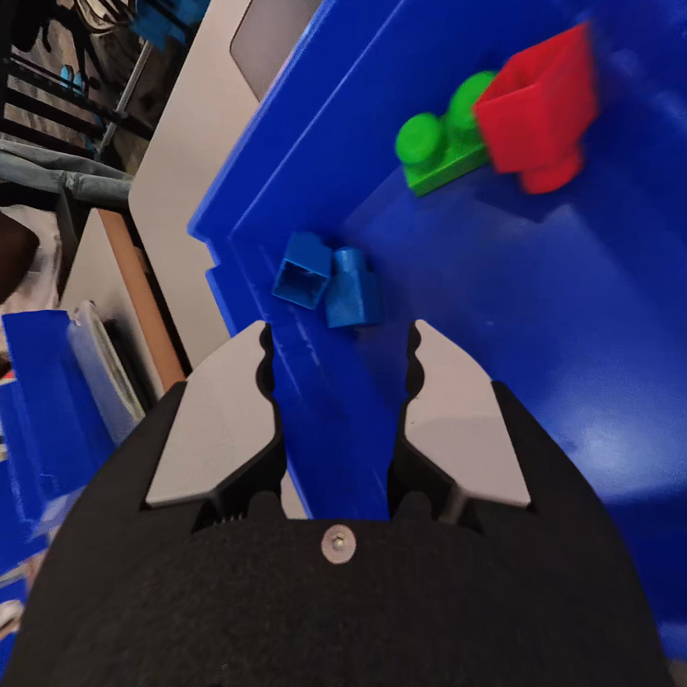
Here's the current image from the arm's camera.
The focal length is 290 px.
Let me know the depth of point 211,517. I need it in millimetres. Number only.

61

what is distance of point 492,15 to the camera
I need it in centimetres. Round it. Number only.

15

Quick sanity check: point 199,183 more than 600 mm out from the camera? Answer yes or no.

No.

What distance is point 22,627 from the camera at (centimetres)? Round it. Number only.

4

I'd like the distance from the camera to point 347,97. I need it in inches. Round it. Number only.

6

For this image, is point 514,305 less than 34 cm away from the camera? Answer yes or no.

Yes.

